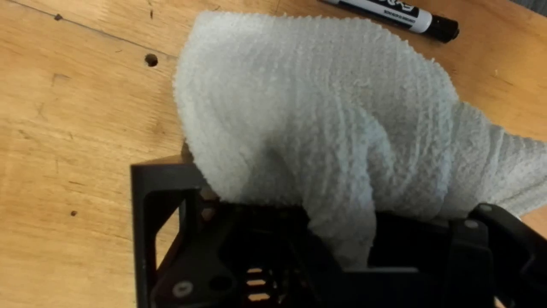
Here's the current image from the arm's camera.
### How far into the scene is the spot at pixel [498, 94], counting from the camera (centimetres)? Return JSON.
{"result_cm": 29}

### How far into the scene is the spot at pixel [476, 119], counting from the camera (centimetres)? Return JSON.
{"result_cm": 14}

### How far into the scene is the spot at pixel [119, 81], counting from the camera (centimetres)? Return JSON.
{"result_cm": 24}

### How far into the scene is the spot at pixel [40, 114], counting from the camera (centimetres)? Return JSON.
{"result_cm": 23}

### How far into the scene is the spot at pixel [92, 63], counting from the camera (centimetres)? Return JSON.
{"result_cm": 23}

